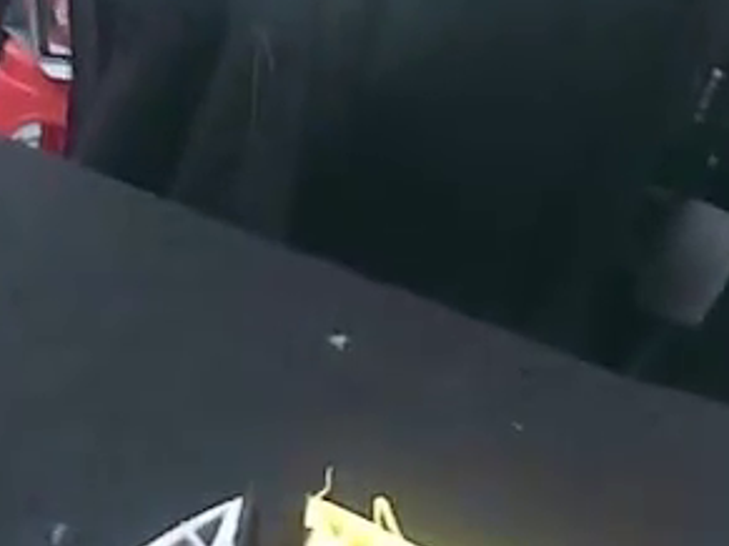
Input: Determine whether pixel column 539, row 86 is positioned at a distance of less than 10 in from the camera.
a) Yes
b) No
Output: b) No
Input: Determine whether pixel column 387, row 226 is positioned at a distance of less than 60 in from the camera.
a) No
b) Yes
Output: b) Yes
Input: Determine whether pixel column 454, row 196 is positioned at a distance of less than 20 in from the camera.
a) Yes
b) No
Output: b) No
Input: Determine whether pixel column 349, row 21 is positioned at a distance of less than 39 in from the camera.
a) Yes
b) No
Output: a) Yes
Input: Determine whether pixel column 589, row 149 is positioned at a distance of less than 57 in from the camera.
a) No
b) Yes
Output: b) Yes
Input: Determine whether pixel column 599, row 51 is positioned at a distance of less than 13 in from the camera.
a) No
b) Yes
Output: a) No
